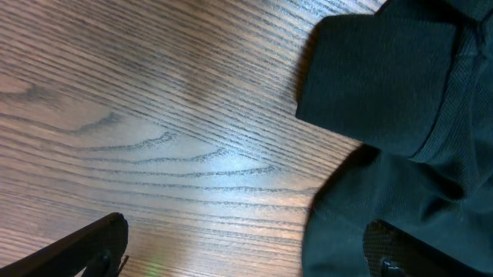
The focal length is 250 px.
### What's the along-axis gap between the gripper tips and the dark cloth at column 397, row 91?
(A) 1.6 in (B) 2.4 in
A

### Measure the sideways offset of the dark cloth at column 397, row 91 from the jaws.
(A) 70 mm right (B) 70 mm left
A

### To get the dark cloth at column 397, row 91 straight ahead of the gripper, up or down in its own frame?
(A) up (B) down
A

